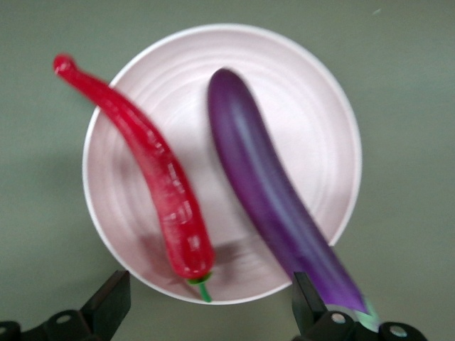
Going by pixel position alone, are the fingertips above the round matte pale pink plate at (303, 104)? No.
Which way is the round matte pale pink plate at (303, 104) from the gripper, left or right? It's right for the round matte pale pink plate at (303, 104).
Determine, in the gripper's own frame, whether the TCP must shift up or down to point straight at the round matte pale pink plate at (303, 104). To aim directly at the round matte pale pink plate at (303, 104), the end effector must shift, in its own frame, up.
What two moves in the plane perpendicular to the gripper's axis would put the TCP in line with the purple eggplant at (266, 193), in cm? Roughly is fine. To center the purple eggplant at (266, 193) on the tool axis, the gripper moves 3 cm right and 5 cm up.
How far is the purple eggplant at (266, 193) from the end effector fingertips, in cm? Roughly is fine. 6 cm, roughly.
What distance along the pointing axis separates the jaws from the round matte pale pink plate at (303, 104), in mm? Roughly 56 mm.
